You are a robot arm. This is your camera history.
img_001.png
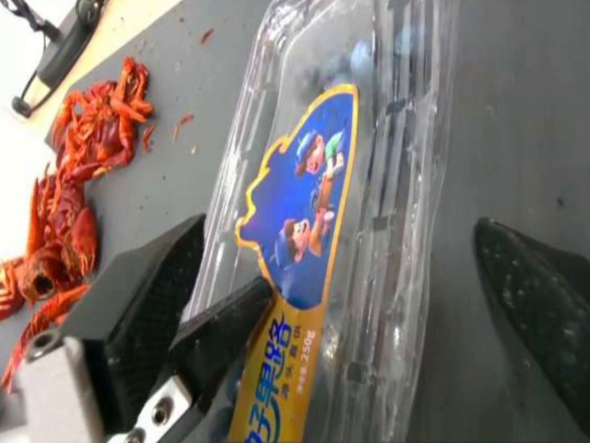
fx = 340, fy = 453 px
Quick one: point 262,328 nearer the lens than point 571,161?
Nope

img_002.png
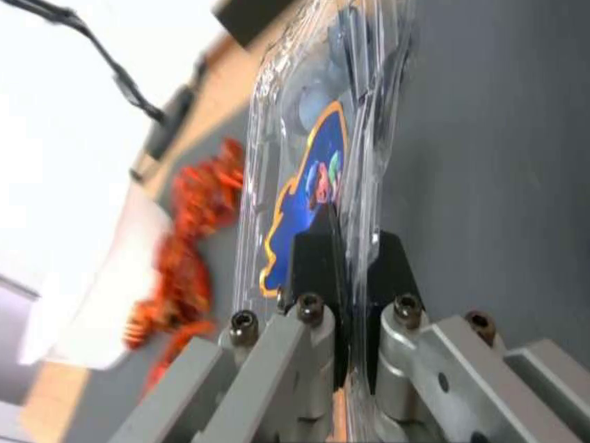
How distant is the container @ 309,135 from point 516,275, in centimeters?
Approx. 11.2 centimetres

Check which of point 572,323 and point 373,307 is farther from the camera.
Point 572,323

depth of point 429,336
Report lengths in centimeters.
Approx. 8.0 centimetres

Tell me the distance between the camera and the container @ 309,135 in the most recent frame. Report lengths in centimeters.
Approx. 15.7 centimetres

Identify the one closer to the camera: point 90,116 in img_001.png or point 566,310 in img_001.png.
Point 566,310 in img_001.png

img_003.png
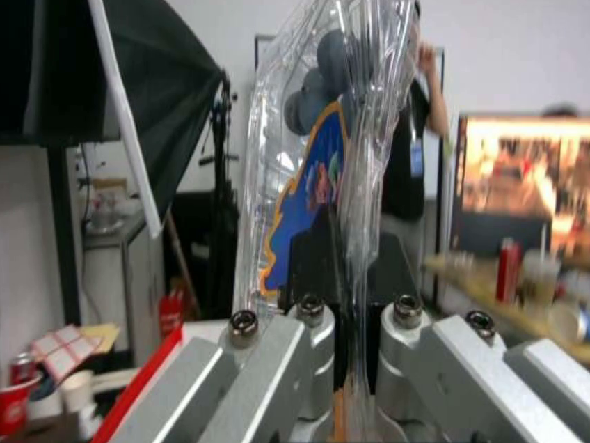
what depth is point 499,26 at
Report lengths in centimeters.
Approx. 248.3 centimetres

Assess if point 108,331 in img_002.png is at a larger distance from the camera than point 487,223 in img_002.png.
Yep

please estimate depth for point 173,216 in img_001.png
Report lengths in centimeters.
Approx. 24.1 centimetres

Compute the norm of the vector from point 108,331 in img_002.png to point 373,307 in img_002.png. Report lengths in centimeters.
Approx. 41.5 centimetres

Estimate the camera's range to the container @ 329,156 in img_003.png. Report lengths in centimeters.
Approx. 14.1 centimetres

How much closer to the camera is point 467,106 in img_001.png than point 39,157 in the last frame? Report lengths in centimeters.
94.0 centimetres

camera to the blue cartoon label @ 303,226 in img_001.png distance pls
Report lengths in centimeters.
Approx. 14.6 centimetres

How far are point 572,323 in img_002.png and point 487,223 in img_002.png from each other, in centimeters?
Approx. 5.3 centimetres

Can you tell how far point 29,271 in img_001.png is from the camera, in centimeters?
Approx. 27.2 centimetres

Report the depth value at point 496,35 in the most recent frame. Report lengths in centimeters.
Approx. 249.7 centimetres

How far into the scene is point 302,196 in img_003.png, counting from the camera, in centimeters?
Approx. 15.5 centimetres

